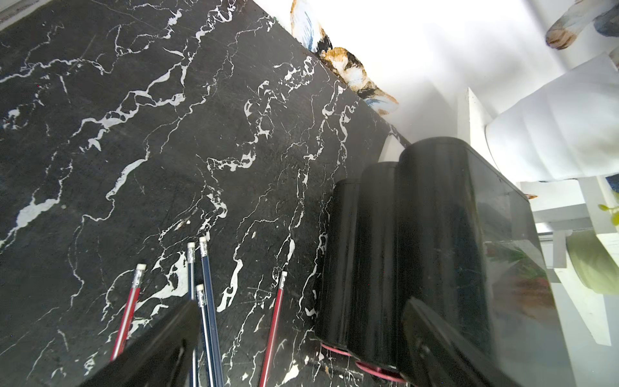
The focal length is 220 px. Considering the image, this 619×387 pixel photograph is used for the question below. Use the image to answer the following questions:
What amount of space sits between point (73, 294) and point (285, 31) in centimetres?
44.5

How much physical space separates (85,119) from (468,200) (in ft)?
1.178

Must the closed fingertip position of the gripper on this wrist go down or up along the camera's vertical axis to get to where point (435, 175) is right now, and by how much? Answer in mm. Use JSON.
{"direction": "up", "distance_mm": 63}

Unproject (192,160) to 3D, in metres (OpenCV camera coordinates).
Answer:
(-0.129, -0.031, 0.253)

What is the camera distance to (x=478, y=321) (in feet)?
0.473

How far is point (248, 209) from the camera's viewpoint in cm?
27.1

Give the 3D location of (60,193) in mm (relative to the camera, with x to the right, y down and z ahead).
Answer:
(-211, 4, 188)

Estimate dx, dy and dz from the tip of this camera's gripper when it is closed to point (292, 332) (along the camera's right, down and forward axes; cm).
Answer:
(-1.2, 11.0, 16.4)

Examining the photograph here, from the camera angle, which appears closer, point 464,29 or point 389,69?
point 464,29

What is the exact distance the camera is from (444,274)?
16.3 cm

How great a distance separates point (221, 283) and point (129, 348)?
0.177 m

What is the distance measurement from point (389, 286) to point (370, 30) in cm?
41.0

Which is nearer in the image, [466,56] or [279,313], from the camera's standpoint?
[279,313]

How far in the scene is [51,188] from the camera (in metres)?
0.186

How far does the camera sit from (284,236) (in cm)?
28.7

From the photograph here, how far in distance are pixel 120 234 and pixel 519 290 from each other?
354 millimetres

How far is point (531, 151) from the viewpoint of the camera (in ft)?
0.894

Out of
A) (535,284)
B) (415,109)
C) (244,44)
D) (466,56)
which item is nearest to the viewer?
(535,284)

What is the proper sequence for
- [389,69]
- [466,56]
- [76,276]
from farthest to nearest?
[389,69] → [466,56] → [76,276]

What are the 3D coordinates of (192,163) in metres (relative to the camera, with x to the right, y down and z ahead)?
(-0.128, -0.029, 0.252)

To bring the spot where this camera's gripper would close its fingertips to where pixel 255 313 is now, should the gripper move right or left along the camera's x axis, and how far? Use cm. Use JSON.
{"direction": "left", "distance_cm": 5.3}

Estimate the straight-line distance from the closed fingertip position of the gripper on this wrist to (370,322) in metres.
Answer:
0.131

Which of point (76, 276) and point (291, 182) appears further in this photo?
point (291, 182)

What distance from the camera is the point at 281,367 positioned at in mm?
242

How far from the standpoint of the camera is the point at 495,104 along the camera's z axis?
16.61 inches

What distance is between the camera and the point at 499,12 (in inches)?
12.80

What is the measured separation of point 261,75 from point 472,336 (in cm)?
37.1
